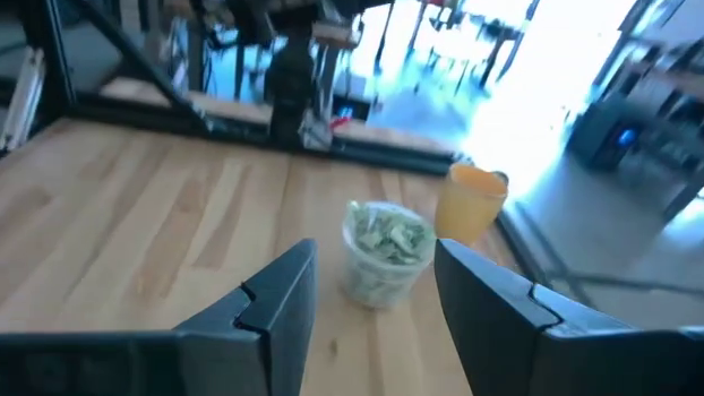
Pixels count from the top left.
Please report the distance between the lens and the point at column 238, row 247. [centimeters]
Looks like 45.1 centimeters.
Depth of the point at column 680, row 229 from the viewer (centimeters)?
The depth is 261.1 centimeters.
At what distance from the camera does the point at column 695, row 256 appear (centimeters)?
Roughly 236.3 centimeters from the viewpoint.
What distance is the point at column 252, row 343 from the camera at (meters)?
Approximately 0.053 meters.
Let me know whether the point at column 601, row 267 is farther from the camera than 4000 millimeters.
No.
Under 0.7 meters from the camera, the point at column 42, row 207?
Yes.
